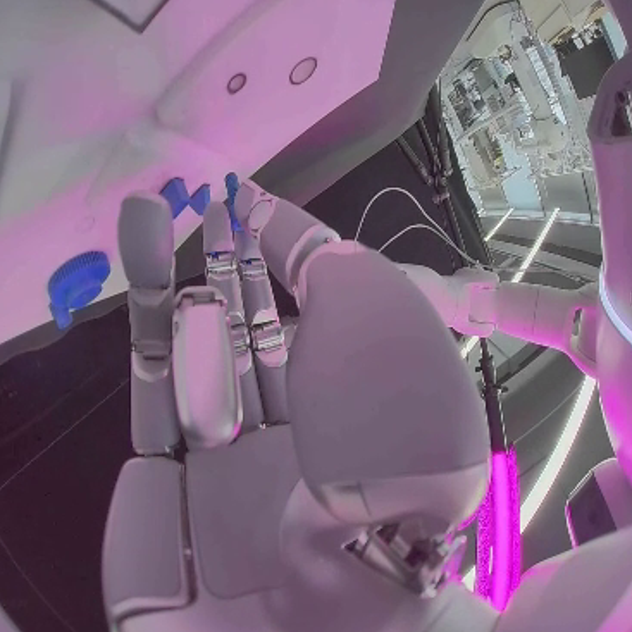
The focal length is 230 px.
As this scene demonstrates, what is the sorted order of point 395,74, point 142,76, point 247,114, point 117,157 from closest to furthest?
point 142,76
point 117,157
point 247,114
point 395,74

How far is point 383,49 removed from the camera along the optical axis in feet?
0.46

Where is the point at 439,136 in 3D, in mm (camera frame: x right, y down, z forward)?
(355, -391, 516)

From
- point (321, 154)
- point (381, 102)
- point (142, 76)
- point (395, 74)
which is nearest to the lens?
point (142, 76)

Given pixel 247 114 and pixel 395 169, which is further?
pixel 395 169

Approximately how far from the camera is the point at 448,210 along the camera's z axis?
1.954 feet

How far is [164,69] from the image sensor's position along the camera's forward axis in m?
0.06

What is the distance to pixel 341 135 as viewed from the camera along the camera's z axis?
0.29 meters

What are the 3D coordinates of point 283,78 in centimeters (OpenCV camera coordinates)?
(-2.0, -12.3, 11.7)

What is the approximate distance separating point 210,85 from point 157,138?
4.0cm

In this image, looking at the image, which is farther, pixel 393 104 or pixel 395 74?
pixel 393 104

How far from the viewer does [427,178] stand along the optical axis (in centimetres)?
59.7

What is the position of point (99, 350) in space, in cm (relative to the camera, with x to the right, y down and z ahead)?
(-68.9, 10.9, 54.4)

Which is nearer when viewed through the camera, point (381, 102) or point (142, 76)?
point (142, 76)

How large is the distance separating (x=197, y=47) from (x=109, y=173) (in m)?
0.08

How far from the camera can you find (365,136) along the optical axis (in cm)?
36.8

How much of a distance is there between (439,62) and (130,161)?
373mm

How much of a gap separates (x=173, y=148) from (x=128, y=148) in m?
0.03

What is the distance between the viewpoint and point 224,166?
0.17 m

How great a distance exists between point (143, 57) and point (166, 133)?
4.8 centimetres

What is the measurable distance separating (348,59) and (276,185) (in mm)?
207

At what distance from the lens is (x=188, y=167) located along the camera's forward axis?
0.14 meters

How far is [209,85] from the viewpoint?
0.09m
